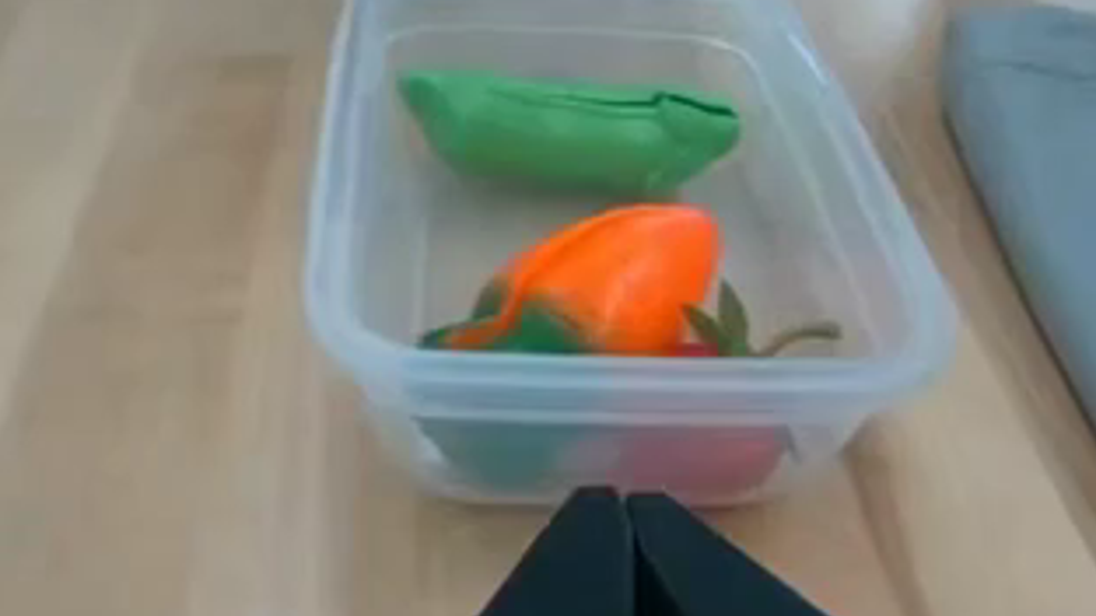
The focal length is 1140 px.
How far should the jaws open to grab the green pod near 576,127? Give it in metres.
0.031 m.
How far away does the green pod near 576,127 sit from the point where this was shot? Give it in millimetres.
307 mm.
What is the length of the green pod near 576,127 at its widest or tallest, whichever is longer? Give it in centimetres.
8.6 cm.
